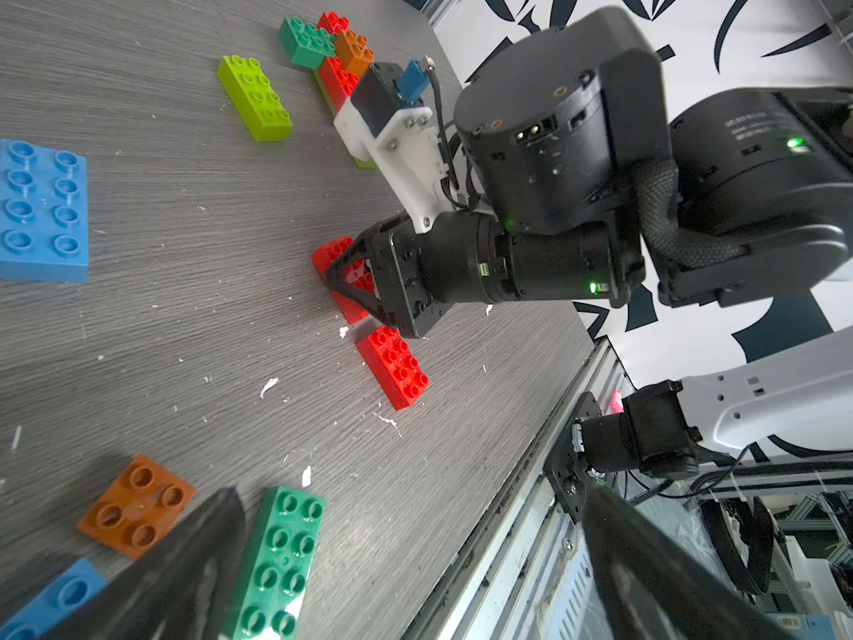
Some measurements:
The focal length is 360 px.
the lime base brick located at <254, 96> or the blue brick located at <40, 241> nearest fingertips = The blue brick.
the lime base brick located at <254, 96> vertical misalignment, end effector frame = Up by 10.1 centimetres.
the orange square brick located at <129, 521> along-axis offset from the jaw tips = 3.7 centimetres.
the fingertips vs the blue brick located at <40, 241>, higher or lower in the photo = Lower.
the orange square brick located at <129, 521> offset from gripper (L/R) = Left by 12.0 centimetres.
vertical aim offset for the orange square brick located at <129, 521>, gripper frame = Down by 5.9 centimetres.
